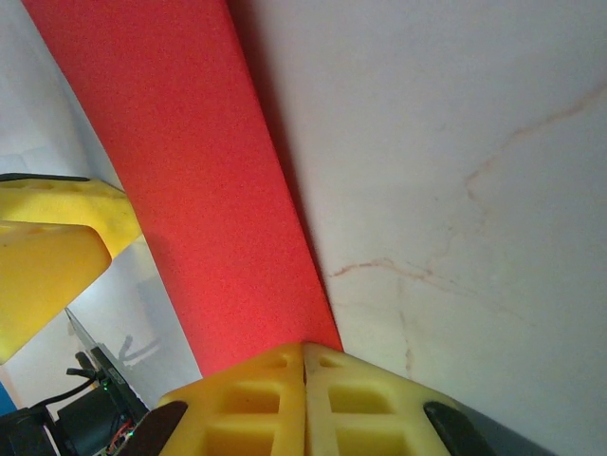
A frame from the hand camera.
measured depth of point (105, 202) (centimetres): 14.7
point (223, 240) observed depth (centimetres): 10.2
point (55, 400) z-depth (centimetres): 42.8
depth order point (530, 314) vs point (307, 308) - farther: point (307, 308)
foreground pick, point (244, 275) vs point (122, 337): point (244, 275)
